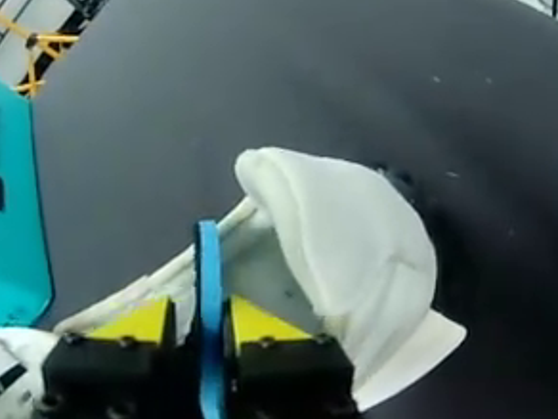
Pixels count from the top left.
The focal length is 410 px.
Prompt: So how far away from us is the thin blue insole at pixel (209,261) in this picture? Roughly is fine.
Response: 4 in, roughly.

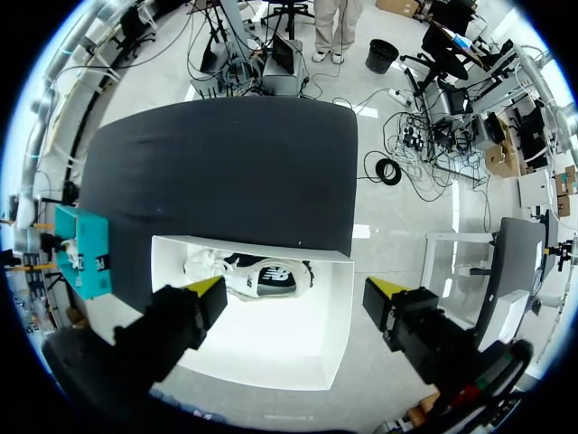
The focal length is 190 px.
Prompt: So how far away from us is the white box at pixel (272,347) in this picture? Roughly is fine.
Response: 16 in, roughly.

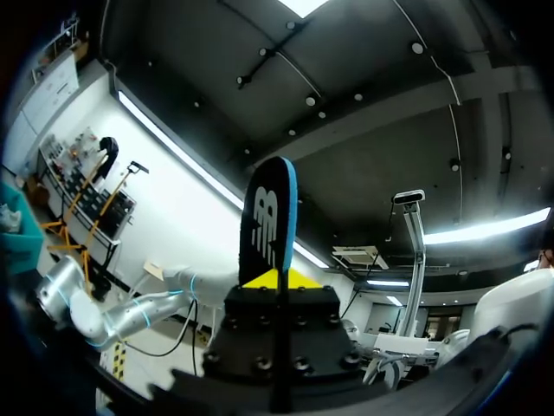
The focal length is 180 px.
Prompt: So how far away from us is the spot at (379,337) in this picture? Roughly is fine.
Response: 17 in, roughly.

